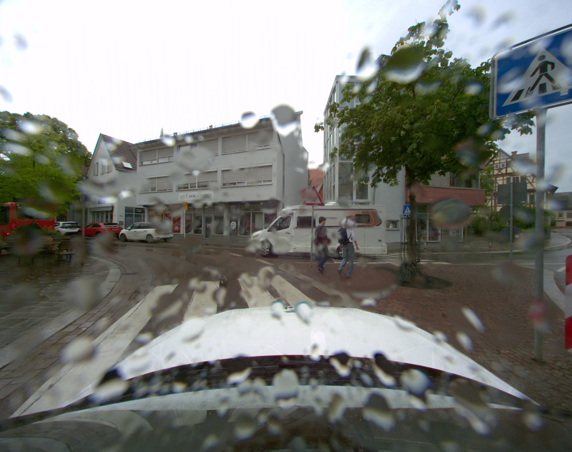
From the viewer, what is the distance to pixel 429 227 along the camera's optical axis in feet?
54.4

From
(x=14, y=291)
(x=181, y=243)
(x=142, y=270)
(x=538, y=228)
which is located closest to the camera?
(x=14, y=291)

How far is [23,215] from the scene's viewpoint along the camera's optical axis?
656 inches

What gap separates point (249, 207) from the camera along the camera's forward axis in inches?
699

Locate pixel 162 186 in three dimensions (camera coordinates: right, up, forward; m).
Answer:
(-11.97, 3.57, 20.12)

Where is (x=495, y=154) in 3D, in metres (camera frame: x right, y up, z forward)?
(5.29, 1.80, 5.52)

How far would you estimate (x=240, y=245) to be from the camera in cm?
1639

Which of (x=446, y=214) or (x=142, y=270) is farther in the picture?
(x=446, y=214)

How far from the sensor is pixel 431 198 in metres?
15.7

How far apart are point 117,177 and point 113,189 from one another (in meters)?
1.68

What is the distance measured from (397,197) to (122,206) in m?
27.6

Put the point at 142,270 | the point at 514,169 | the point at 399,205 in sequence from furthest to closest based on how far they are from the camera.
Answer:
the point at 514,169 > the point at 399,205 > the point at 142,270

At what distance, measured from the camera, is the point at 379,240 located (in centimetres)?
1008

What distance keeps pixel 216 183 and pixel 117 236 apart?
33.7 feet

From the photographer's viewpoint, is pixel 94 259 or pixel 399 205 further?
pixel 399 205

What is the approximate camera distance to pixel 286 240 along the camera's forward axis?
10.9 meters

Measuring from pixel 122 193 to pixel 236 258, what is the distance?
72.2 feet

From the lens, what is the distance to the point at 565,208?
7163 cm

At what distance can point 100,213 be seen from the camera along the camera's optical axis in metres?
25.4

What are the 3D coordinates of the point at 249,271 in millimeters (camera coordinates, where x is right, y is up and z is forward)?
(-1389, -1568, 7304)

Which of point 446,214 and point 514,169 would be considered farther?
point 514,169

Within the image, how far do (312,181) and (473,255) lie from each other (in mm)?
22103

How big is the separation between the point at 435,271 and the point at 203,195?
669 inches
